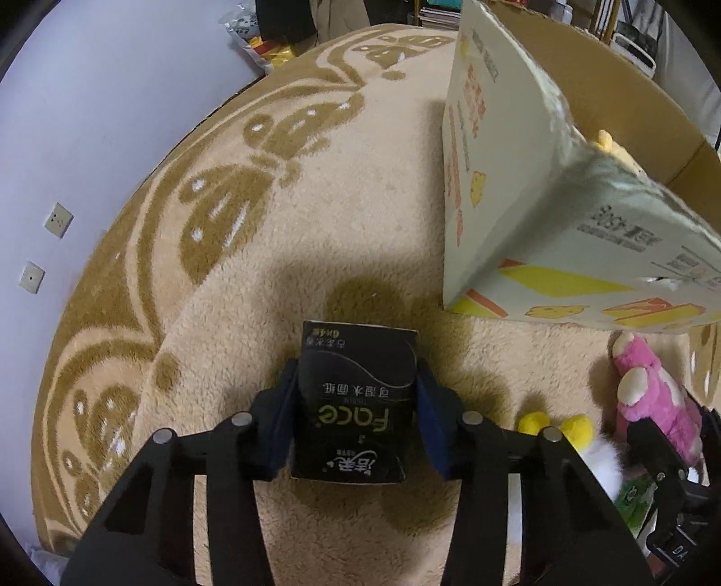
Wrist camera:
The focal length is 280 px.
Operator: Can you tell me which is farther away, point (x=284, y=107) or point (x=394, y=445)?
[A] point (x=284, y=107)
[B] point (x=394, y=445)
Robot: A
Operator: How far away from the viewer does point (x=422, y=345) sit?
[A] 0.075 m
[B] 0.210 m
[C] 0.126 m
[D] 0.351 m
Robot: C
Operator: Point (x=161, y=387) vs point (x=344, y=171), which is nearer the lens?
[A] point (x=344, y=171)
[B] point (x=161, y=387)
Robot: B
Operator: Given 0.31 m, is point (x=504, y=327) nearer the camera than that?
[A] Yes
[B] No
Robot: A
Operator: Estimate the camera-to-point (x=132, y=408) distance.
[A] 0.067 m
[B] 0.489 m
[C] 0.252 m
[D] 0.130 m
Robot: D
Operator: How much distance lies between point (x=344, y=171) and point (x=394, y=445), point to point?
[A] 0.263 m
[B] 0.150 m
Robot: B
